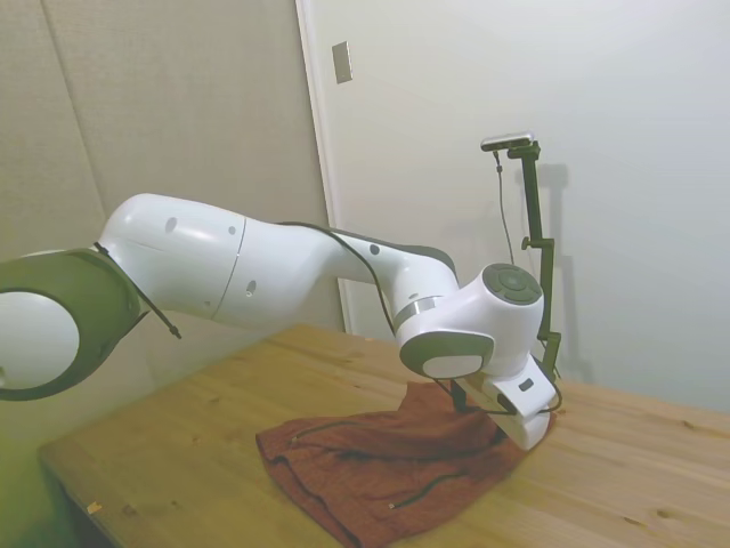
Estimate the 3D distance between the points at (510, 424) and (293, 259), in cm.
39.8
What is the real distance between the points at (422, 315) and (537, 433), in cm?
23.9
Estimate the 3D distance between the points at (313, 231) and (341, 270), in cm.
7.4
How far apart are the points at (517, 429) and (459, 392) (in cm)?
13.4
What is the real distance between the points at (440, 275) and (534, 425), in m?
0.229
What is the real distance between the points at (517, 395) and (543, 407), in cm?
3.7
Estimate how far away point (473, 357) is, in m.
0.510
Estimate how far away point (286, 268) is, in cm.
41.8
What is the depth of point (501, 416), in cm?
63.2
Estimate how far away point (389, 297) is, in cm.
58.8
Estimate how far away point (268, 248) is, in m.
0.413
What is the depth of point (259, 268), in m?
0.403
